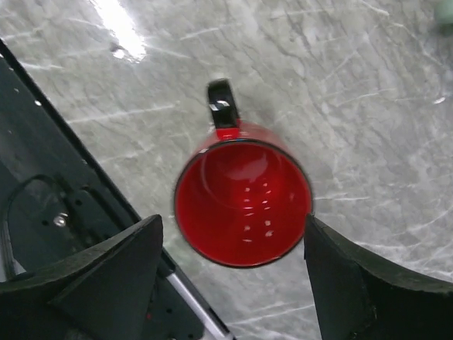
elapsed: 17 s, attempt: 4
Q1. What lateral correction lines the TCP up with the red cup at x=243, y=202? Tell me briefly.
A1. Probably 0.2 inches right.

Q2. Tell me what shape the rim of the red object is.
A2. The rim is round.

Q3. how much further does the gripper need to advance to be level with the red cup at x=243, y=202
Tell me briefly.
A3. About 3.1 inches along the axis.

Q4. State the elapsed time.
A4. 17 seconds

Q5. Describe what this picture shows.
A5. A red mug with a black and red handle is seen from above on a grey marbled surface, with dark gripper fingers at the bottom and a black object on the left.

